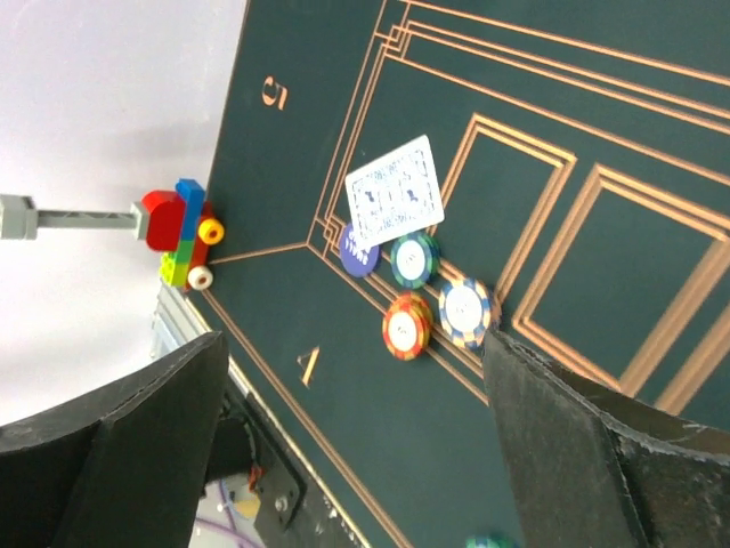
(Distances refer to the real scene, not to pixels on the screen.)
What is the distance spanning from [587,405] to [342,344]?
35.9 cm

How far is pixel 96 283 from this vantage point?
2.163 feet

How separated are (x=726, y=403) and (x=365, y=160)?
289 mm

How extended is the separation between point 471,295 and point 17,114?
0.500 m

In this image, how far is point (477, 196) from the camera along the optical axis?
0.334m

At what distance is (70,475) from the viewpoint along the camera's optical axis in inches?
2.64

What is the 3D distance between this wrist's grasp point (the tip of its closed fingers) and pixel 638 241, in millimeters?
195

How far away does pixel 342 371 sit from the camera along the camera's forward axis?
0.442 m

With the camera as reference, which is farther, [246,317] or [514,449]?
[246,317]

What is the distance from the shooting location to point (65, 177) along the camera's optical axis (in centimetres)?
56.6

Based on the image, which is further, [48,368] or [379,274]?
[48,368]

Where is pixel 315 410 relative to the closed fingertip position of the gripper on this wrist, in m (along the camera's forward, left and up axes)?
(0.325, 0.043, -0.102)

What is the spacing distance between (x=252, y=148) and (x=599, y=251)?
0.381 metres

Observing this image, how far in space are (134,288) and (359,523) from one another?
466 millimetres

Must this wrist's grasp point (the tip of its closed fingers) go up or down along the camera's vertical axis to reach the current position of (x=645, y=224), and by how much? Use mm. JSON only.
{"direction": "up", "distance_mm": 54}

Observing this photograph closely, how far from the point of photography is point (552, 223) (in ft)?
0.976

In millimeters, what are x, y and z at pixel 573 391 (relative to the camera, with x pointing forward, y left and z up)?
(95, -40, -22)

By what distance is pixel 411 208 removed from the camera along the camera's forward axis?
37.3 centimetres

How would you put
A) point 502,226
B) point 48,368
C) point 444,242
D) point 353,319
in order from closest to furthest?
point 502,226
point 444,242
point 353,319
point 48,368

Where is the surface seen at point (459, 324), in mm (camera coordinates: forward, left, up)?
(328, -62, -34)

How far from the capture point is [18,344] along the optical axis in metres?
0.635

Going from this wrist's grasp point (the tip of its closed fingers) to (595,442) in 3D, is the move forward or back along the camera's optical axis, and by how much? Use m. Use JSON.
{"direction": "back", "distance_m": 0.070}

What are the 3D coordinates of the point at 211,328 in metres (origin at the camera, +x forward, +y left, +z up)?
(0.623, 0.195, -0.069)

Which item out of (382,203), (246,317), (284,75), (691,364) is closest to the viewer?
(691,364)

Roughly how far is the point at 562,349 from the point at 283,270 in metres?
0.292

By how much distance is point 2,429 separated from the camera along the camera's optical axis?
7.5cm

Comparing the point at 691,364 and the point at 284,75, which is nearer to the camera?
the point at 691,364
